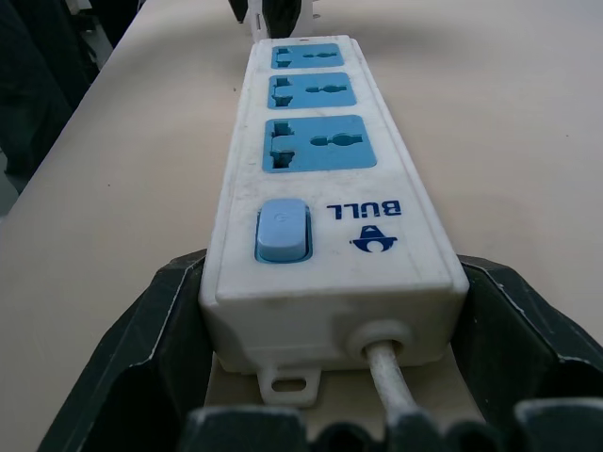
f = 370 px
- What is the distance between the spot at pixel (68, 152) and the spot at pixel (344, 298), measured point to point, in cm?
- Measured point to point, the spot at pixel (68, 152) and the spot at pixel (344, 298) are 16 cm apart.
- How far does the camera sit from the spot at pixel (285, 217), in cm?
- The spot at pixel (285, 217) sits 8 cm from the camera.
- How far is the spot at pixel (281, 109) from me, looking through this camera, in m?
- Measured from the camera, the spot at pixel (281, 109) is 0.13 m away.
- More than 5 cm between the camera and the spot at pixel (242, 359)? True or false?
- True
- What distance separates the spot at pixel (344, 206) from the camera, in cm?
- The camera sees the spot at pixel (344, 206) at a depth of 9 cm.
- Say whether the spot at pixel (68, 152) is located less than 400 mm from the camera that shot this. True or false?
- True
